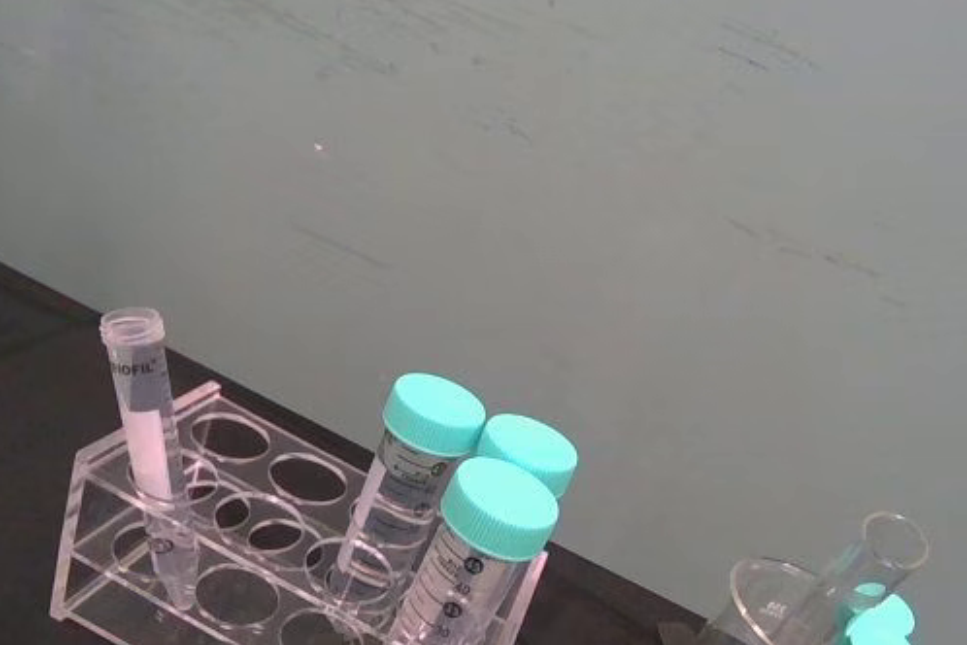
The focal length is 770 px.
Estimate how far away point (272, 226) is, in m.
0.814
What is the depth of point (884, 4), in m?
0.595
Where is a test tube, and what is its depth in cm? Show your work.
Pixel: (131, 331)
Opposite edges: (131, 463), (178, 454)
Size in pixels = sqrt((178 - 131)**2 + (463 - 454)**2) = 48 px
True size ~ 1.5 cm
Distance from the camera = focal length * true size / size in pixels = 770 * 1.5 / 48 = 24.1 cm
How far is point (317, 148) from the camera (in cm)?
77.0
